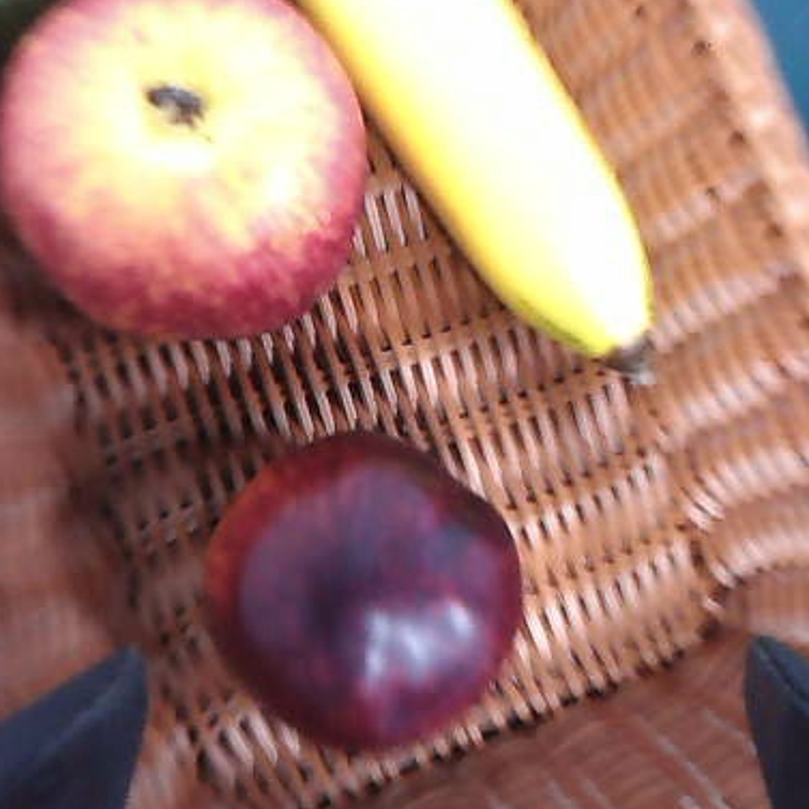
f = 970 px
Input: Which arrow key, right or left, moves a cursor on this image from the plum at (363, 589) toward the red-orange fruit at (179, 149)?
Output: left
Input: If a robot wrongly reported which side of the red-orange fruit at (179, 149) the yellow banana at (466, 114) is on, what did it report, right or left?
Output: left
